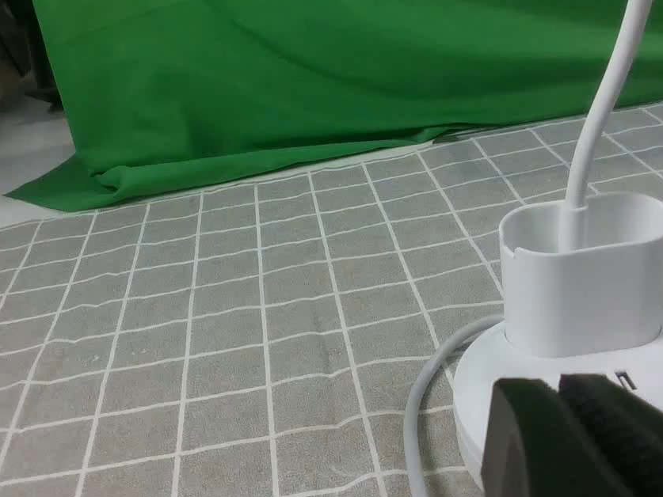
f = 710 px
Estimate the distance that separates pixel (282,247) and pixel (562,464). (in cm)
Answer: 42.2 cm.
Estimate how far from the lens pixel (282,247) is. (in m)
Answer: 0.510 m.
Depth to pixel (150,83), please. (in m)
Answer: 0.617 m.
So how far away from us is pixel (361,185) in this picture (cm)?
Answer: 57.7 cm.
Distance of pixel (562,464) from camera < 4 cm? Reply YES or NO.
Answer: NO.
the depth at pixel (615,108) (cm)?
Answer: 63.2 cm.
